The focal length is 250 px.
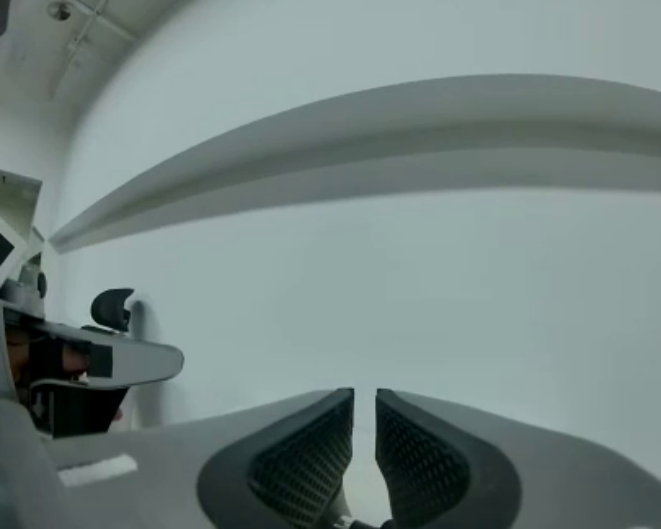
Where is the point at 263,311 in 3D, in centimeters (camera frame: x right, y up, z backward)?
(-18.6, -12.7, -67.4)

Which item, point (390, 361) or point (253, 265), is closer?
point (390, 361)

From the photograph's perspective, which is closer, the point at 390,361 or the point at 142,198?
the point at 390,361

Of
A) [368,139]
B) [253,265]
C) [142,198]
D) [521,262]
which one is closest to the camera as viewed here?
[521,262]

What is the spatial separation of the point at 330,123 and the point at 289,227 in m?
0.284

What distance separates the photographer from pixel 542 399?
361mm

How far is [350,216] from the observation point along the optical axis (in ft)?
1.938

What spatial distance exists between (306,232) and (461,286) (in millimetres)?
397

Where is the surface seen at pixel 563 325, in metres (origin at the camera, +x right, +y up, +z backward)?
(0.469, -0.125, -0.362)

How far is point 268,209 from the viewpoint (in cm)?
70.2

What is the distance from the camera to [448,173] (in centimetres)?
49.9

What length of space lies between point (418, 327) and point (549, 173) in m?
0.454

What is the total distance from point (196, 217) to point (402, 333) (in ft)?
2.589

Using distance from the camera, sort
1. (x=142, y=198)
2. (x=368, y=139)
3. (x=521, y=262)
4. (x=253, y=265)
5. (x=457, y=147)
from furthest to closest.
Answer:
1. (x=142, y=198)
2. (x=253, y=265)
3. (x=368, y=139)
4. (x=457, y=147)
5. (x=521, y=262)

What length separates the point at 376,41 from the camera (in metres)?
0.424

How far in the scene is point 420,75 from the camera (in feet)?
1.230

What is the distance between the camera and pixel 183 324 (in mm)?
829

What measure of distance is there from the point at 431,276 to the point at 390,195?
0.212m

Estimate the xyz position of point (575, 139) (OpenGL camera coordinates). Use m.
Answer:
(0.552, 0.299, -0.371)

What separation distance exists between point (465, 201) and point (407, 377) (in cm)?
41.1

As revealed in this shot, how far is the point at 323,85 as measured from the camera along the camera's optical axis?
0.463m

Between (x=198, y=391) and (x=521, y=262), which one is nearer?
(x=521, y=262)

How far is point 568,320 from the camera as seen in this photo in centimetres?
35.8
